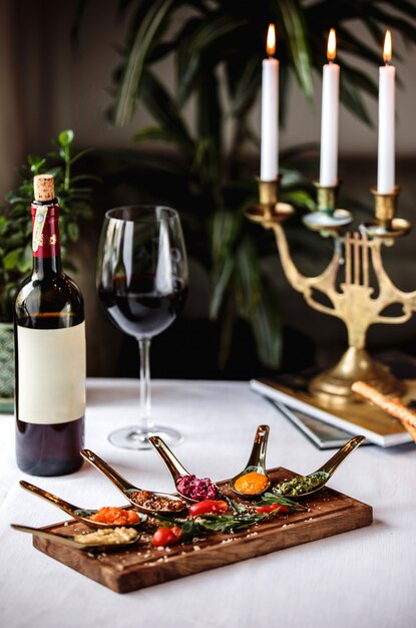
What's nearer the camera in this picture, the wine glass near [141, 294] or the metal spoon near [72, 540]? Answer in a sentence. -> That's the metal spoon.
Camera distance of the wine bottle near [48, 352]? Use centimetres. Round it. Answer in a sentence. -> The camera is 161 centimeters from the wine bottle near [48, 352].
The spot at pixel [302, 442] vs the spot at pixel [293, 33]: is the first one farther from the camera? Write 1 for yes and 0 for no. -> 0
How far are the white candle near [385, 122] and the wine glass near [141, 294] from each other? Use centimetres. Round it. Tell me briefly. -> 38 centimeters
Now find how far the wine bottle near [48, 352] is from the metal spoon near [72, 540]. Use centimetres. Round it. Answer in a sentence. -> It comes to 25 centimeters.
Measure the spot at pixel [293, 33] to the spot at pixel [302, 442], straight line. Use centimetres. Round it. Tell me briefly. -> 83 centimeters
I'm checking: the white candle near [385, 122] further than 400 centimeters from the camera? Write 1 for yes and 0 for no. -> 0
Give me the depth of the spot at pixel [156, 423]. Use centimetres. Round it. Tell me briefly. -> 185 centimeters, roughly.
